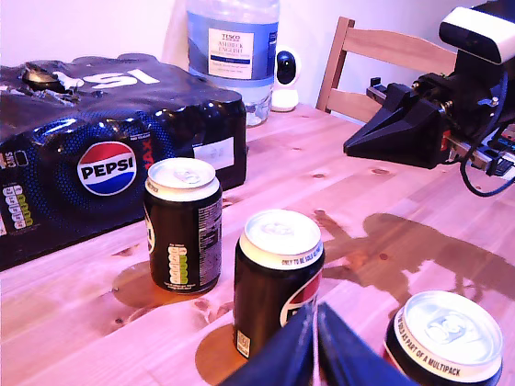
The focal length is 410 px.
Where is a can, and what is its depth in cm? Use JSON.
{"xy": [182, 187], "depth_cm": 33.3}
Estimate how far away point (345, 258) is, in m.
0.466
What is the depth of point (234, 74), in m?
0.692
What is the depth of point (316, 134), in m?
0.775
